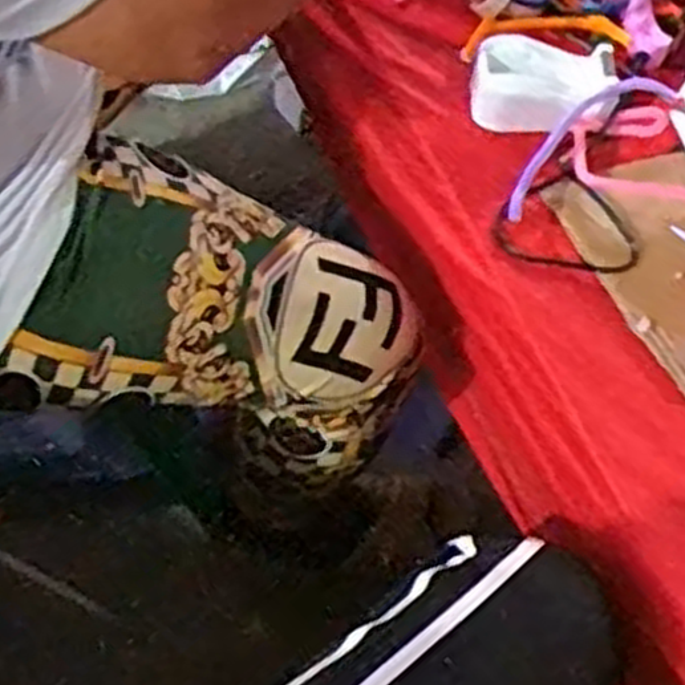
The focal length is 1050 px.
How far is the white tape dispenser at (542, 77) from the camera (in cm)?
74.1
